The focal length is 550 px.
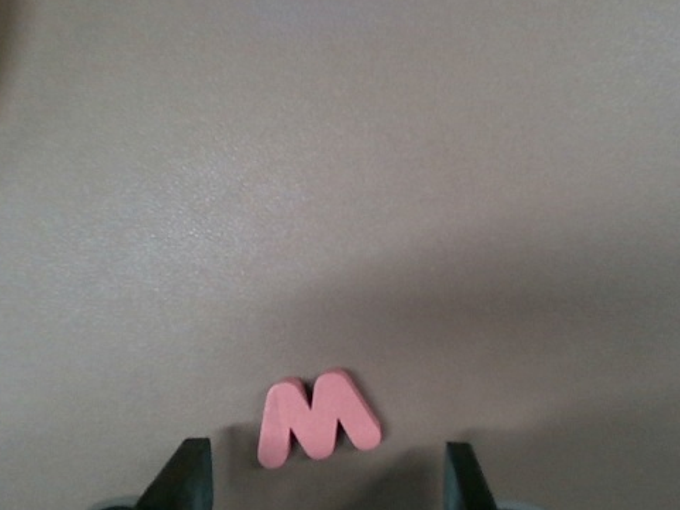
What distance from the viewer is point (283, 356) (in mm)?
165

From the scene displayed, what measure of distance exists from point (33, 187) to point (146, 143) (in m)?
0.038

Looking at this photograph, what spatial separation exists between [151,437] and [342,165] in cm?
10.1

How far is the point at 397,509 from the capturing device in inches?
6.39

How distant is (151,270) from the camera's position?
169mm

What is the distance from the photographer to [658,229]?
6.19 inches

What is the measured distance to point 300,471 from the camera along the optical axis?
16.5cm

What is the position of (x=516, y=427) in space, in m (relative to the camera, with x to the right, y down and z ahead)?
(0.053, 0.052, 0.160)

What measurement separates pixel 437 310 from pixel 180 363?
8.0 centimetres

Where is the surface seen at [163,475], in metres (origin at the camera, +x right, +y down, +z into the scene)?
(-0.043, 0.054, 0.133)

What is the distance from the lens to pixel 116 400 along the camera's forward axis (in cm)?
16.9

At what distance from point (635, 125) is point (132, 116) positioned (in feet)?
0.496

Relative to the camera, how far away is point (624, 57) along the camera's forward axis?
15.8 centimetres

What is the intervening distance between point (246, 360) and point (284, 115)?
0.246 ft

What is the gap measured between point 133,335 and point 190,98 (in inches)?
2.92

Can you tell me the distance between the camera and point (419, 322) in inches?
6.39

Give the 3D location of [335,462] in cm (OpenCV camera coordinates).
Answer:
(-0.1, 6.3, 16.4)

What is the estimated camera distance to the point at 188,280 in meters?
0.168
